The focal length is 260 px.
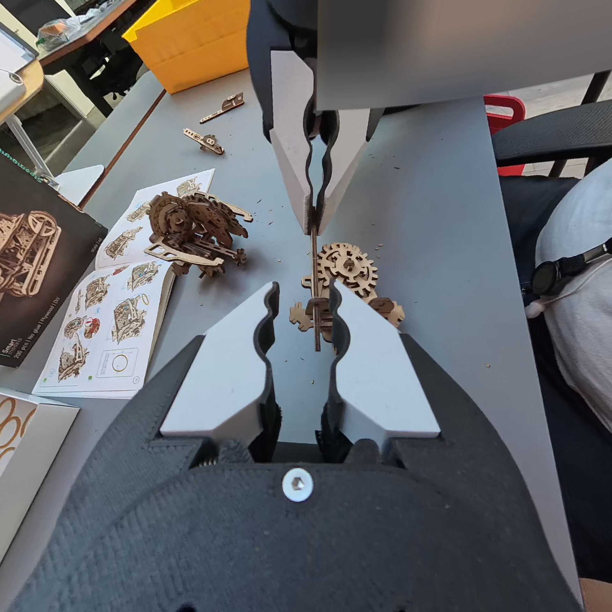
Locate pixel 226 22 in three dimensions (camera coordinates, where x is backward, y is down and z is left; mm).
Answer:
(-432, -477, 134)

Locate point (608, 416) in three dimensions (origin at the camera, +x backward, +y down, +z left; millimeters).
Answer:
(-210, 90, -247)

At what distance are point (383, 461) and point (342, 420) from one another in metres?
0.014

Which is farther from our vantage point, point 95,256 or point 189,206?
point 95,256

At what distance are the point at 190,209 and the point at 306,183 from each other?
12.9 cm

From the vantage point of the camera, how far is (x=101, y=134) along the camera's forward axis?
58.5cm

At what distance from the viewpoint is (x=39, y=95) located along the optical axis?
139.34 inches

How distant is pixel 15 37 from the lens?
1.207ft

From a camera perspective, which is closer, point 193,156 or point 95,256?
point 95,256

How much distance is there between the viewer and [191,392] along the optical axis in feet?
0.240

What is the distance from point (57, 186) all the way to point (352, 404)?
27.34 inches

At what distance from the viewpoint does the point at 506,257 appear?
0.594 feet

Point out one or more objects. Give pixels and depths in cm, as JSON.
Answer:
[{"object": "yellow bin", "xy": [198, 43], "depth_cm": 46.4}, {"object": "pale wooden gear assembly", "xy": [347, 270], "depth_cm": 16.7}, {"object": "dark brown part-built model", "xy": [195, 231], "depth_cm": 25.8}, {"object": "black box", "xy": [30, 265], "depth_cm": 28.8}, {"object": "open instruction booklet", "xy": [109, 317], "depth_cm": 26.4}, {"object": "thin dark wooden strip", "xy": [314, 265], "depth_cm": 16.3}]

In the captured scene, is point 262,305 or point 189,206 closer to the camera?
point 262,305

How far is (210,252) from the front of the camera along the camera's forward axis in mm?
233

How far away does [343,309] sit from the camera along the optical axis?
107 millimetres

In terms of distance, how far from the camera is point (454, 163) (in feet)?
0.766

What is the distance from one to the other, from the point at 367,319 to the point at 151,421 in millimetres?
77
